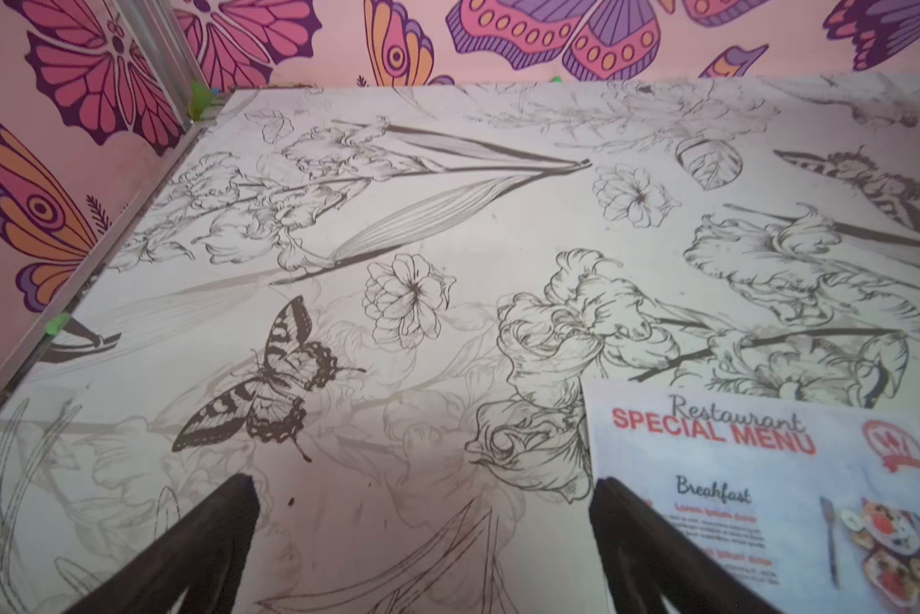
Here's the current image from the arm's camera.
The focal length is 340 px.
Camera distance of the pale Special Menu?
Options: 13.7 cm | 30.0 cm | 65.9 cm | 6.2 cm
13.7 cm
Which way must you shift to be aligned with the pale Special Menu: left or right?
Options: right | left
right
